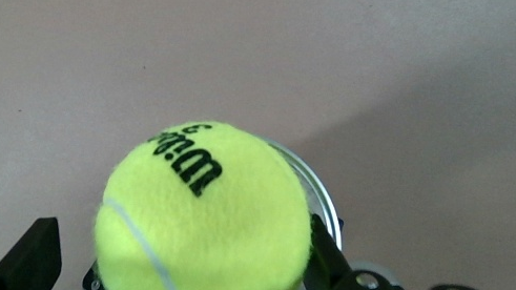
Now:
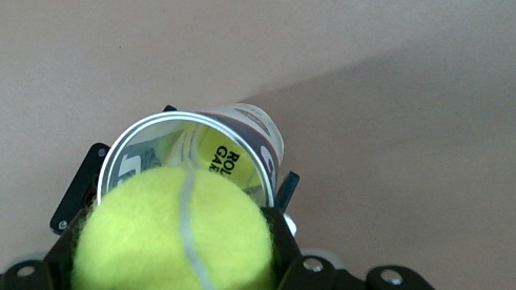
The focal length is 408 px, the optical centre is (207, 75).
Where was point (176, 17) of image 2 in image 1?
[201, 35]
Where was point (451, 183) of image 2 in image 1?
[498, 204]
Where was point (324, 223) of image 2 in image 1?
[362, 248]
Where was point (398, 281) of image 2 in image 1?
on the gripper
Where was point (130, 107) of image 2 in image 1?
[155, 129]
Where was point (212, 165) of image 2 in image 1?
hidden
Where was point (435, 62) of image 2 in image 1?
[474, 76]
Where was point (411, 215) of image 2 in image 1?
[456, 240]
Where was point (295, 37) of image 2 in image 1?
[326, 53]
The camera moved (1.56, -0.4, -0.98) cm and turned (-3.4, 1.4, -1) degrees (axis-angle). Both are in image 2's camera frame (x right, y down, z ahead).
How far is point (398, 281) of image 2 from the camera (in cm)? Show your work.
In image 1: it moves with the camera, so can't triangulate
Depth by eye ≈ 10.1 cm
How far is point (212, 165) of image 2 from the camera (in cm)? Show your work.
In image 1: hidden, so can't triangulate
Depth by eye ≈ 25.6 cm
